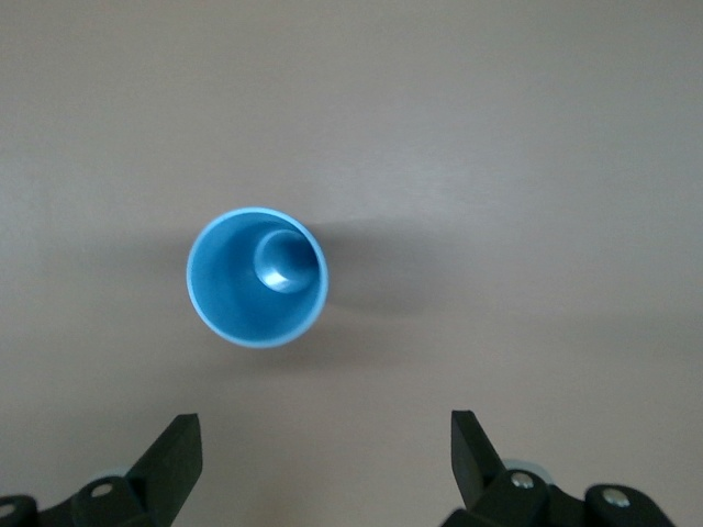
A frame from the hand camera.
| the surface at [92, 107] depth (from camera) (mm) | 342 |
| the surface at [208, 309] depth (from camera) (mm) | 268 |
| the surface at [132, 425] depth (from camera) (mm) | 372 |
| the surface at [148, 258] depth (from camera) (mm) | 355 |
| the surface at [607, 160] depth (from camera) (mm) | 342 |
| the surface at [311, 77] depth (from camera) (mm) | 338 |
| distance camera to the surface at [261, 414] (mm) | 369 |
| the surface at [261, 414] distance from the surface at [311, 77] (mm) | 286 |
